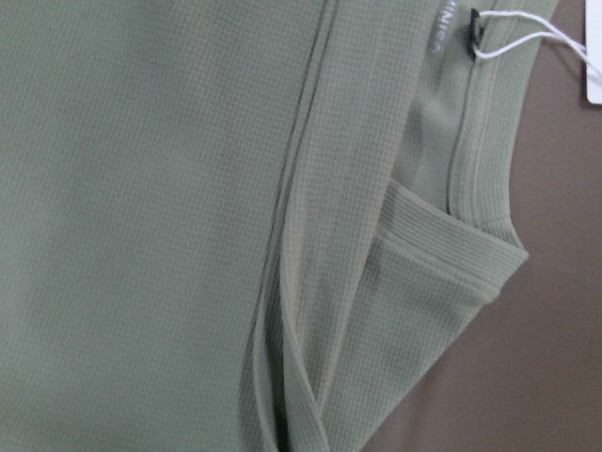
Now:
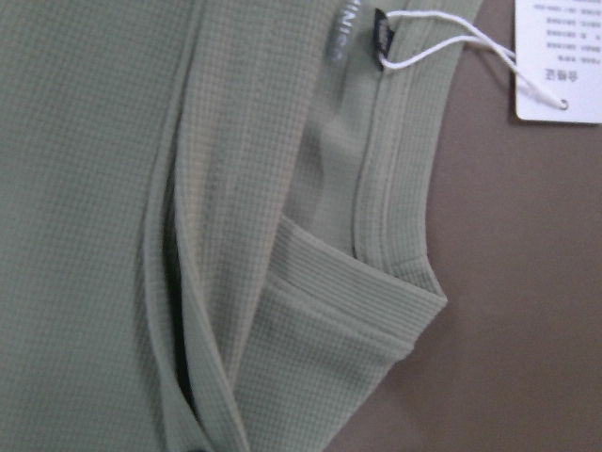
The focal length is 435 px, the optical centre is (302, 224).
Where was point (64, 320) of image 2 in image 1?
[218, 256]
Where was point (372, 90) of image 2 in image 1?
[466, 76]
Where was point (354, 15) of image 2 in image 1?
[451, 14]
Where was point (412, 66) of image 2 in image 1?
[499, 56]
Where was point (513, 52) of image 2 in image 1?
[584, 45]
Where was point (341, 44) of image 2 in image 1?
[440, 38]
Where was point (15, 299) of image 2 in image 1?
[181, 237]
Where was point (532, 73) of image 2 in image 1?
[601, 65]
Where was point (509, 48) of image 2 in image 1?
[580, 42]
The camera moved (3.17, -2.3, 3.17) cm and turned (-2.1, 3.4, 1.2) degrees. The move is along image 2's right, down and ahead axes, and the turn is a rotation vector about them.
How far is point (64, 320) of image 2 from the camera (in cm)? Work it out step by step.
Same point in image 1: (218, 256)
Lens distortion: small
With the camera's turn undone = (218, 256) rotated by (2.1, -3.4, -1.2) degrees = (192, 242)
Parallax in x = 192 − 64 = 128 px
Pixels from centre = 192 − 302 = -110 px
Depth = (focal length × move right − pixels from centre × move ahead) ÷ parallax = (435 × 3.17 − (-110) × 3.17) ÷ 128 = (1378.95 − (-348.7)) ÷ 128 = 1727.65 ÷ 128 = 13.5 cm
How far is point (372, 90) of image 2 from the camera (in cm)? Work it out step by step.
Same point in image 1: (466, 76)
Lens distortion: small
With the camera's turn undone = (466, 76) rotated by (2.1, -3.4, -1.2) degrees = (436, 58)
Parallax in x = 436 − 372 = 64 px
Pixels from centre = 436 − 302 = 134 px
Depth = (focal length × move right − pixels from centre × move ahead) ÷ parallax = (435 × 3.17 − 134 × 3.17) ÷ 64 = (1378.95 − 424.78) ÷ 64 = 954.17 ÷ 64 = 14.9 cm
